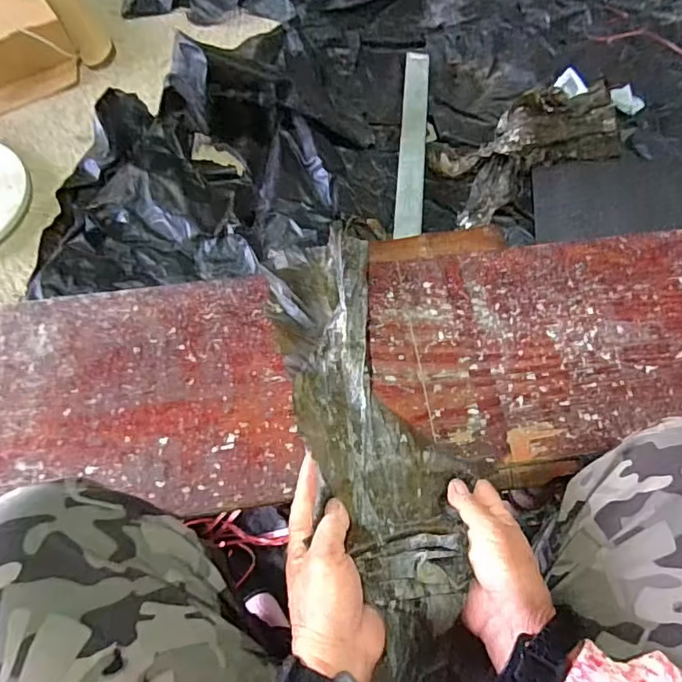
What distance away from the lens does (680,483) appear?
37.4 centimetres

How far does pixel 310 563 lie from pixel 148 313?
33.6cm

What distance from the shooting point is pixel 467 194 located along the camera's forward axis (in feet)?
3.413

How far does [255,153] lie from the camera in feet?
3.651

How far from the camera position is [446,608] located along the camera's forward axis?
1.217 ft

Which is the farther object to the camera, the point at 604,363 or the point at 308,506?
the point at 604,363

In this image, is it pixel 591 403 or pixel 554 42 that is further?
pixel 554 42

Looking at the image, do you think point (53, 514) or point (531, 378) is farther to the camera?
point (531, 378)

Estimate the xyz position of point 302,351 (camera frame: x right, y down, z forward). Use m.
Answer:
(-0.034, 0.012, 0.529)

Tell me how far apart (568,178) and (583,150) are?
7.0cm

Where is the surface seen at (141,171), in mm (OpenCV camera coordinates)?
(-351, -299, 1044)

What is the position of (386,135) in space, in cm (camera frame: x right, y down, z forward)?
(10.0, -41.8, 113.5)

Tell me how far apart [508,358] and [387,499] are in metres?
0.206

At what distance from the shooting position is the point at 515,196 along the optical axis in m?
1.038

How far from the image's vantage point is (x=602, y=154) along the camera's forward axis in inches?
40.26

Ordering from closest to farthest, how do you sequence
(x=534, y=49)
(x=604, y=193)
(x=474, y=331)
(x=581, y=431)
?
(x=581, y=431), (x=474, y=331), (x=604, y=193), (x=534, y=49)

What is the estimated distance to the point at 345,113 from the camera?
1135mm

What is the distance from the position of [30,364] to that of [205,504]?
23.1cm

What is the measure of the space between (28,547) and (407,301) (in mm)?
385

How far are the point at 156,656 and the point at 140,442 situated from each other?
20.7 centimetres

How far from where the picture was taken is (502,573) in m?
0.355

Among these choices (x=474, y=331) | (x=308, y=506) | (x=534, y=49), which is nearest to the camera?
(x=308, y=506)

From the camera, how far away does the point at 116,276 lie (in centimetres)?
98.4
